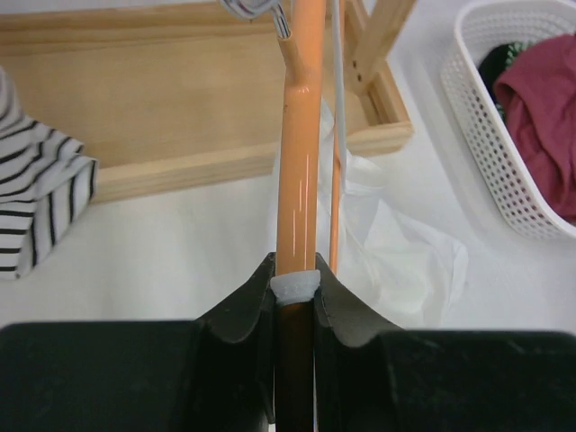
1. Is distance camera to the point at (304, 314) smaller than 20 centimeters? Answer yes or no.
Yes.
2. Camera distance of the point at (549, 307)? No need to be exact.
44 centimeters.
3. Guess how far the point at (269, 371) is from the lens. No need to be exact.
8 centimeters.
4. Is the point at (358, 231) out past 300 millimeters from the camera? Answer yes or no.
Yes.
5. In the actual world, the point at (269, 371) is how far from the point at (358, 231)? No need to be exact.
34 centimeters.
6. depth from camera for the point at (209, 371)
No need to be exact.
4 centimeters.
